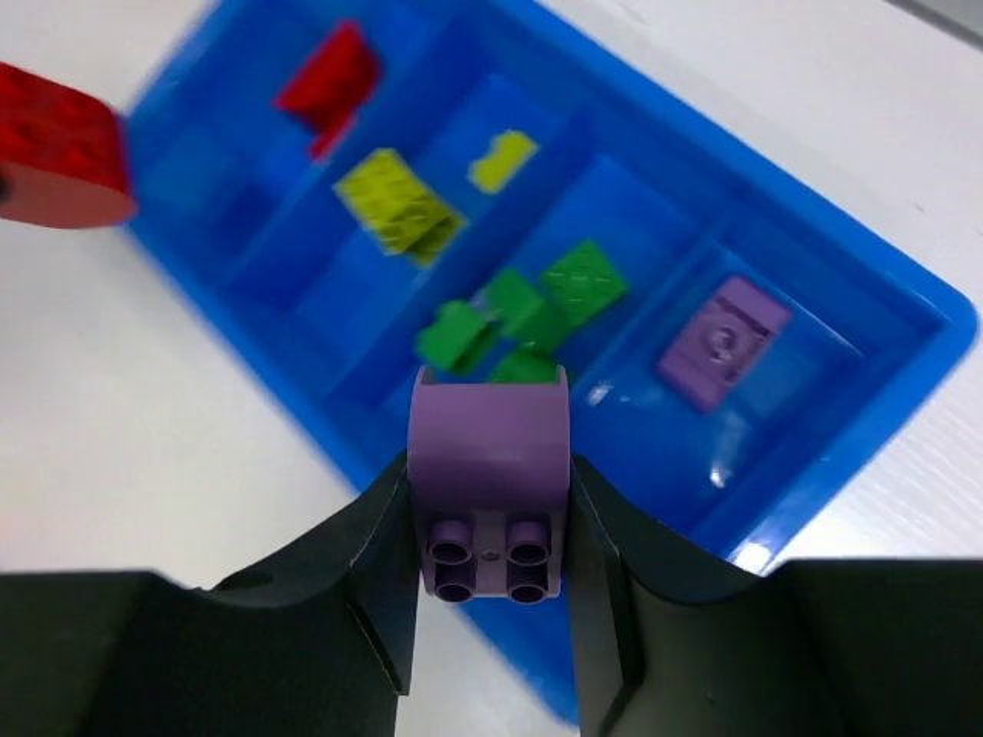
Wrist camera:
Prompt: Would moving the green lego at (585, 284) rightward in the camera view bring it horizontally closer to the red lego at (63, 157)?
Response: no

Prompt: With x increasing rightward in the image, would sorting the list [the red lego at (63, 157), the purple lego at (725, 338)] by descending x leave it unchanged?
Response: no

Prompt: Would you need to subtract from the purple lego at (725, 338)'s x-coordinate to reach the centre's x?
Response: yes

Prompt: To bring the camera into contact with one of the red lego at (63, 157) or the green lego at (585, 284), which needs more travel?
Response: the green lego

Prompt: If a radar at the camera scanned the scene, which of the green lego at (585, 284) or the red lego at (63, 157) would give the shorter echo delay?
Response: the red lego

